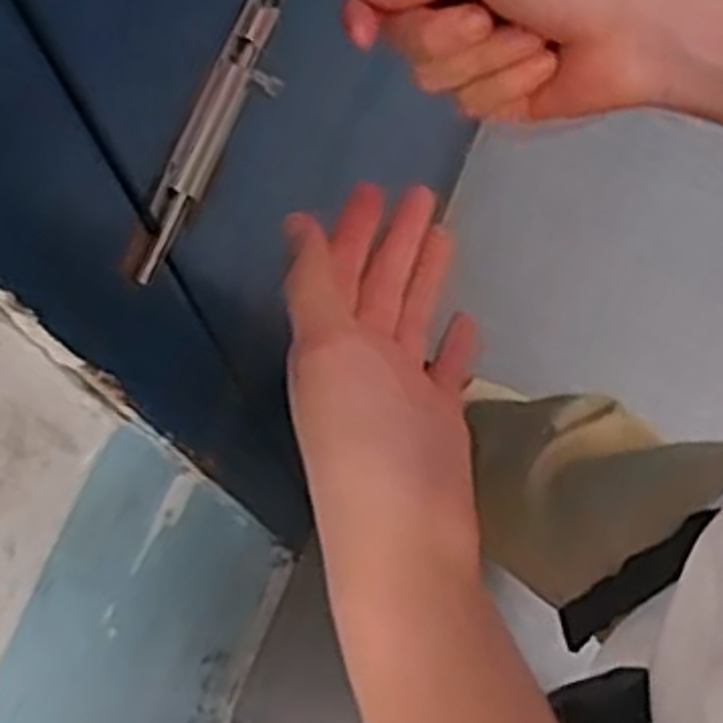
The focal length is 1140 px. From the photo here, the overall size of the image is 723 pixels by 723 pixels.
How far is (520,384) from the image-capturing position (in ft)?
4.677

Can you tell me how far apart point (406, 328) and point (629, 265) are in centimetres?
102.1

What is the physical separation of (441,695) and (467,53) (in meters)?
0.222

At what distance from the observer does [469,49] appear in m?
0.407

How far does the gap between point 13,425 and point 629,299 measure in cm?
111.1

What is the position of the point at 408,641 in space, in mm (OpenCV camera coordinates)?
(14, 81, 333)

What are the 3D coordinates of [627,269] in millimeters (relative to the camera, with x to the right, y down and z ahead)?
(330, -114, 1405)

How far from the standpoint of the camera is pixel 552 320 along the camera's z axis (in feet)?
4.672

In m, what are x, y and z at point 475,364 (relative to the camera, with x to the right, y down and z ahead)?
(0.143, 0.004, 1.422)

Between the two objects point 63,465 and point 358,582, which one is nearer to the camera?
point 358,582

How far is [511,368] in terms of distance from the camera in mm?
1429

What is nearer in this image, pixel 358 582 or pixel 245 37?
pixel 358 582

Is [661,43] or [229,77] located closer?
[661,43]

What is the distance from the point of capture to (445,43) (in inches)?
16.02

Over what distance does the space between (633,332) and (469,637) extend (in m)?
1.133

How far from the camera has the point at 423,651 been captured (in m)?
0.333

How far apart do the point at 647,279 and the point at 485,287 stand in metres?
0.201

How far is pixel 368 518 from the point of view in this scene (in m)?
0.341

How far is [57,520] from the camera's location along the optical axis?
1.570 feet

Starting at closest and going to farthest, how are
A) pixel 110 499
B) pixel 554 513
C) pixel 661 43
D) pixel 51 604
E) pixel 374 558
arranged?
1. pixel 374 558
2. pixel 661 43
3. pixel 51 604
4. pixel 110 499
5. pixel 554 513

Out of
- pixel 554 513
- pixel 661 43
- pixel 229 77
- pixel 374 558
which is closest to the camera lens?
pixel 374 558

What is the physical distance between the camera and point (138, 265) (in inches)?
16.35
